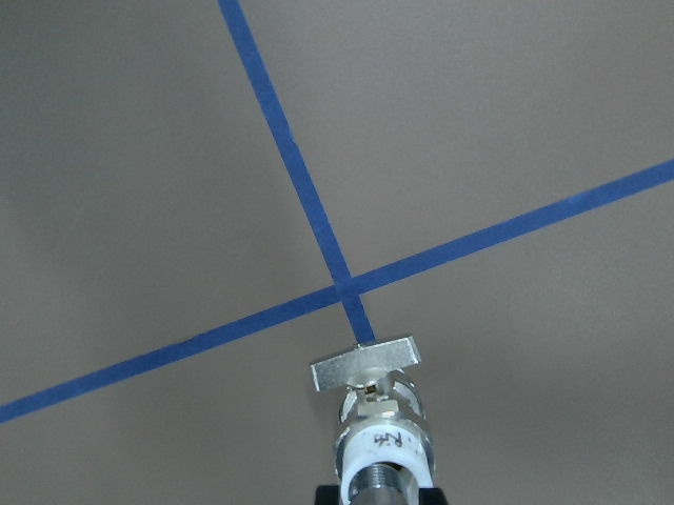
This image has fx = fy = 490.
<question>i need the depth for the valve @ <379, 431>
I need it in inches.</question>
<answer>About 7.4 in from the camera.</answer>
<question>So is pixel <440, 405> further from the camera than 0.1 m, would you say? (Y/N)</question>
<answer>Y</answer>
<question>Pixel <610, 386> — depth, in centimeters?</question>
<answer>The camera is 26.2 cm from pixel <610, 386>.</answer>
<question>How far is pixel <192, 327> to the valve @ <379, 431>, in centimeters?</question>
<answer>The distance is about 13.4 cm.</answer>
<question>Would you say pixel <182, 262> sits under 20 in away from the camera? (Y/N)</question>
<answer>Y</answer>
